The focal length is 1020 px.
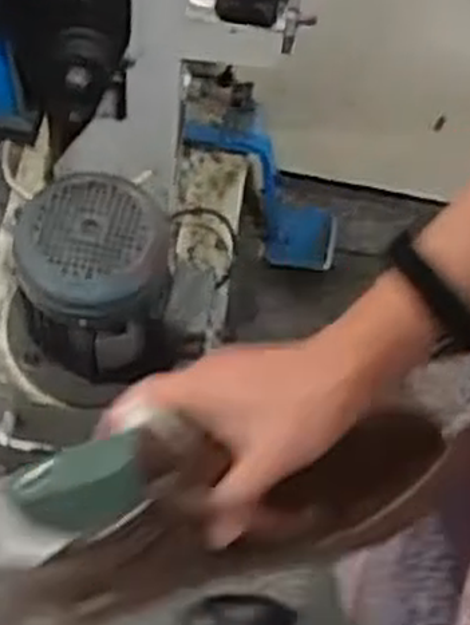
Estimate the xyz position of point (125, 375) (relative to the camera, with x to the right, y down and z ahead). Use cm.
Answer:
(-12.7, 7.2, 119.2)

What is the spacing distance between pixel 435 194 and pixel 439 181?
3.4 centimetres

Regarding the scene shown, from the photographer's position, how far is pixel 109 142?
1.124 metres

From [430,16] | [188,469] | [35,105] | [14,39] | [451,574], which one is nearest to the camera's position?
[188,469]

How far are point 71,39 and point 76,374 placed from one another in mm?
413

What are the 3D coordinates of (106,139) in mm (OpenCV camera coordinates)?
(-143, -192, 1121)

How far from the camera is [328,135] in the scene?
4.852 feet

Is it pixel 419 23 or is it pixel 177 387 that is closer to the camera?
pixel 177 387

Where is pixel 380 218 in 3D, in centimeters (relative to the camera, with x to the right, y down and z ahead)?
(22.5, -14.6, 159.4)

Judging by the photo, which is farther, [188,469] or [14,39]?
[14,39]

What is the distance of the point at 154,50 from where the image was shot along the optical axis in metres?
0.978

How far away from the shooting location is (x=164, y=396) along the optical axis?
0.569m

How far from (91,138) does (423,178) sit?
644 millimetres

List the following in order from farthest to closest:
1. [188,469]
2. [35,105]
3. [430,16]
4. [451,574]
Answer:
[430,16] > [35,105] > [451,574] > [188,469]

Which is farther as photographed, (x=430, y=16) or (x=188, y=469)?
(x=430, y=16)

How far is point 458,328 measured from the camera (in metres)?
0.536

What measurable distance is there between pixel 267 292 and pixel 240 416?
1034 millimetres

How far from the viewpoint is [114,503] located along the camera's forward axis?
1.852ft

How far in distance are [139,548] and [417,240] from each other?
0.223 metres

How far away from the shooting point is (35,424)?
1207 millimetres

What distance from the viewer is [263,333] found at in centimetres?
159.8

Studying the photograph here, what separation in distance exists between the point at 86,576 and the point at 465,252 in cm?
26.9

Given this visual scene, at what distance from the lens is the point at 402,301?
533mm
